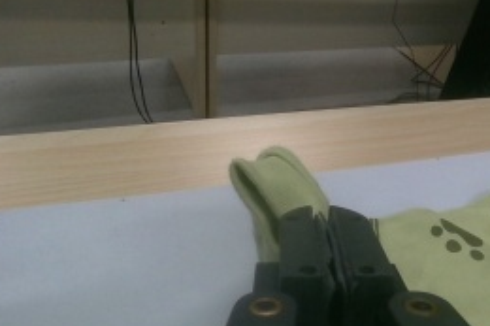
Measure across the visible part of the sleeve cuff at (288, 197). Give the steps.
Physical size: about 2.7 cm
Edge pixels: (250, 211), (319, 187)
Size in pixels = sqrt((319 - 250)^2 + (211 - 187)^2) = 73 px
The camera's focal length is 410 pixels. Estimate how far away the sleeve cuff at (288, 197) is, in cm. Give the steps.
Depth = focal length * physical size / size in pixels = 410 * 2.7 / 73 = 15.2 cm
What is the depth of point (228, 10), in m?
1.21
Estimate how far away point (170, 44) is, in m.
1.21
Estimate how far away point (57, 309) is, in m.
0.16
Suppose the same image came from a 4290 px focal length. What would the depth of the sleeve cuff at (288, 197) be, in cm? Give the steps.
Depth = focal length * physical size / size in pixels = 4290 * 2.7 / 73 = 158.7 cm
